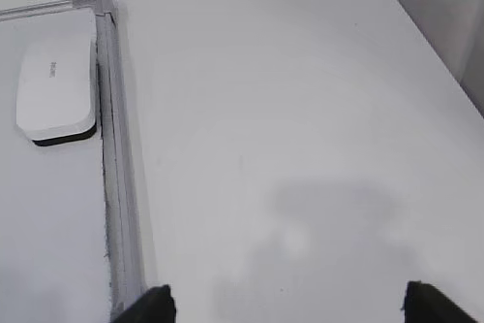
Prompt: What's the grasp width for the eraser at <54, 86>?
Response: Around 6.6 centimetres across.

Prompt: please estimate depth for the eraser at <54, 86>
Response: The depth is 41.6 centimetres.

